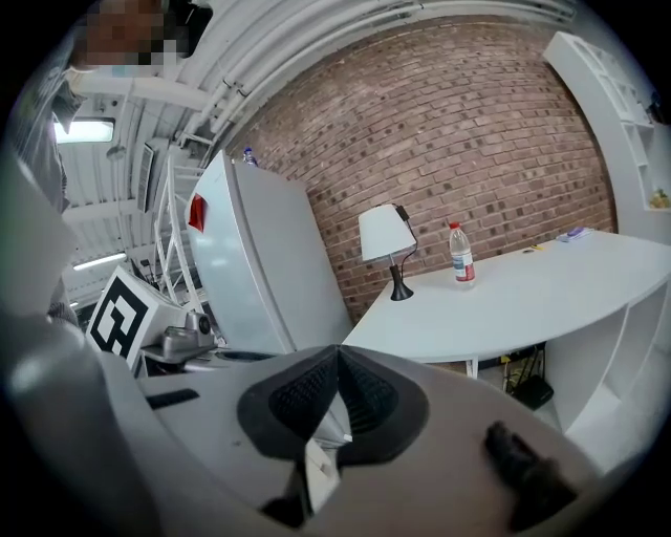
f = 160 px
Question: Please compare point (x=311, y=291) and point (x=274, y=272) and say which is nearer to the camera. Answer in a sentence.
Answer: Of point (x=311, y=291) and point (x=274, y=272), nearest the camera position is point (x=274, y=272).

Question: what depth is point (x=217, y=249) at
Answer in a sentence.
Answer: Point (x=217, y=249) lies at roughly 20.7 inches from the camera.

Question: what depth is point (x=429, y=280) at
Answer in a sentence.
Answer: From the viewpoint of this photo, point (x=429, y=280) is 26.4 inches away.

